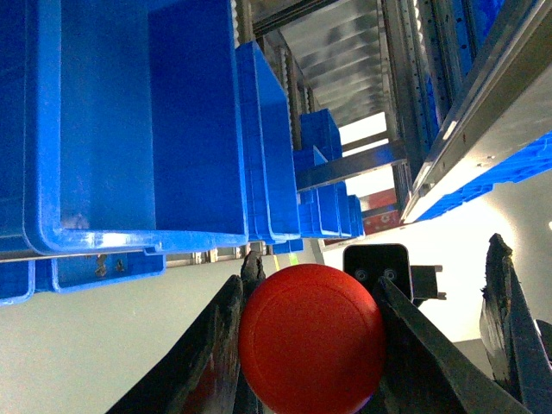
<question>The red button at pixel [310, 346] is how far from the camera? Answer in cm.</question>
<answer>8.2 centimeters.</answer>
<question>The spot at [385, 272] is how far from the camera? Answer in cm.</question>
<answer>21.7 centimeters.</answer>
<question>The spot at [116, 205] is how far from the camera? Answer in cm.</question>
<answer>51.5 centimeters.</answer>
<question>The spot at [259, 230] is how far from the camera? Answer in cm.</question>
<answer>69.3 centimeters.</answer>
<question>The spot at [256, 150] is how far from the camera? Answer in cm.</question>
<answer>69.5 centimeters.</answer>
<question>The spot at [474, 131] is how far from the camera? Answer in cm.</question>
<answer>38.8 centimeters.</answer>
